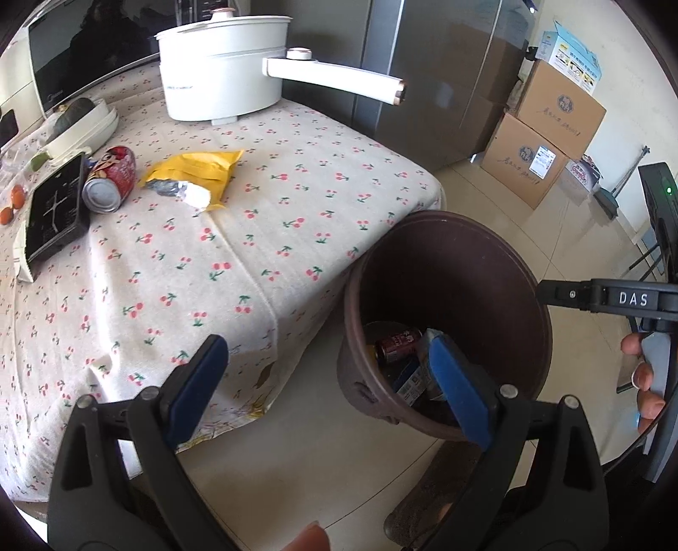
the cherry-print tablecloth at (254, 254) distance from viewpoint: 20 centimeters.
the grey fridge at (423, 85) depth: 43 centimeters.
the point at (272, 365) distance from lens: 27 centimeters.
